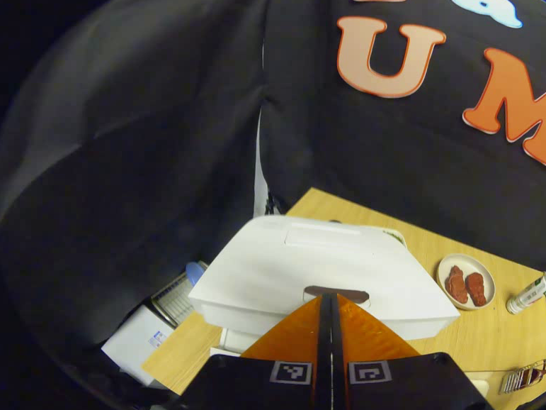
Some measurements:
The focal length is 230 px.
The camera is separated from the surface at 321,362 by 7 centimetres.
The camera is separated from the surface at 257,348 by 8 centimetres.
The camera is separated from the surface at 238,76 by 69 centimetres.
The camera is separated from the surface at 263,145 by 97 centimetres.
The camera is separated from the surface at 254,118 by 88 centimetres.
The camera is separated from the surface at 385,349 by 7 centimetres.
